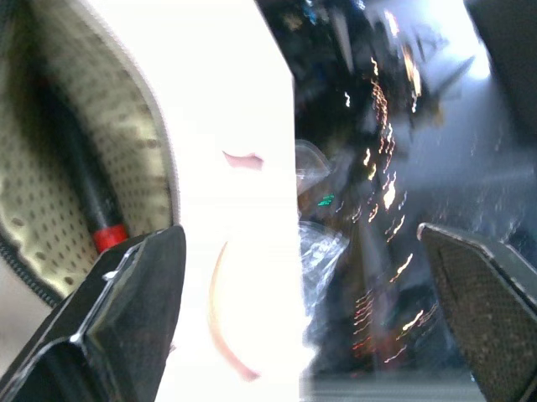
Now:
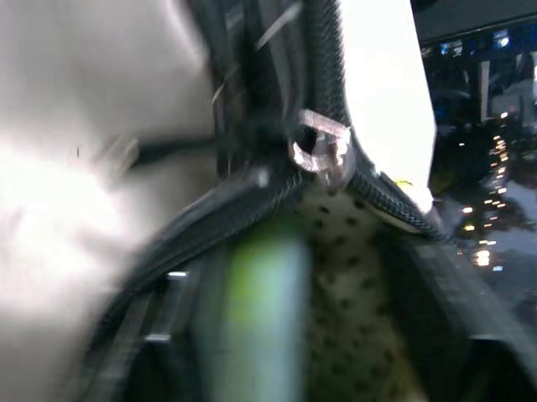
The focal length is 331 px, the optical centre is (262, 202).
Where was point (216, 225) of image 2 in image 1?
out of view
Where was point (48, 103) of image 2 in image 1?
out of view
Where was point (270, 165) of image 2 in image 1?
out of view
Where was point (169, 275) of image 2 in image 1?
out of view
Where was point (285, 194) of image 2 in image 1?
out of view
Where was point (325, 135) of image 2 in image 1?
out of view
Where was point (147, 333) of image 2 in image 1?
out of view
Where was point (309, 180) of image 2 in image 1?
out of view
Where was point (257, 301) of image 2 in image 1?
out of view
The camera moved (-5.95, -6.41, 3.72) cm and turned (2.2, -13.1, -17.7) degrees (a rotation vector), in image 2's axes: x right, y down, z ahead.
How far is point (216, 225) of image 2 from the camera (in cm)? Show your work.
In image 1: out of view, so can't triangulate
Estimated depth ≈ 6.6 cm
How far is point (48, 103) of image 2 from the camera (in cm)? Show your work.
In image 1: out of view, so can't triangulate
Estimated depth ≈ 11.2 cm
